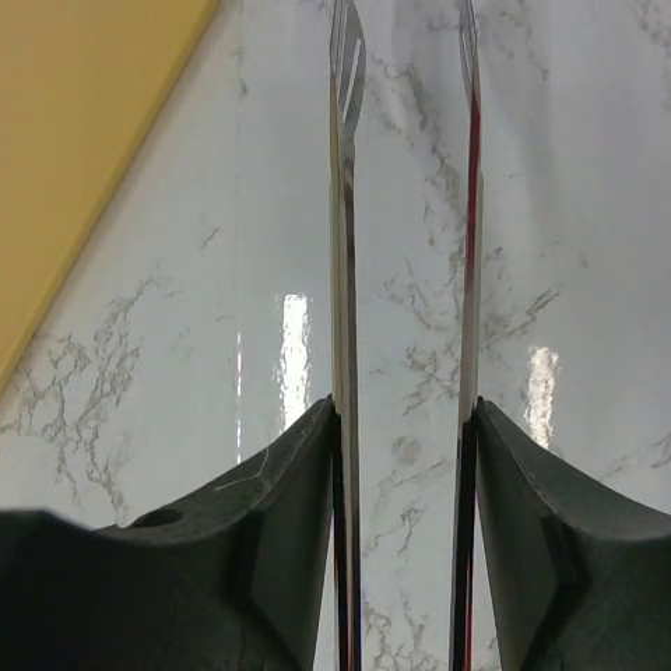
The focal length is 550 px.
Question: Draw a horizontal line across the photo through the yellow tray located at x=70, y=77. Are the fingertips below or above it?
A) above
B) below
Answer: B)

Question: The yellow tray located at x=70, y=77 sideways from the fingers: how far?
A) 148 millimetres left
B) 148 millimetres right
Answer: A)

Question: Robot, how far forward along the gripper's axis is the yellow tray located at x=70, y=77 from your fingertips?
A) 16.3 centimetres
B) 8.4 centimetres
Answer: A)

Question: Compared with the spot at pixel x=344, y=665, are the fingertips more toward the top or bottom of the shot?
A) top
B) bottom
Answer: A)

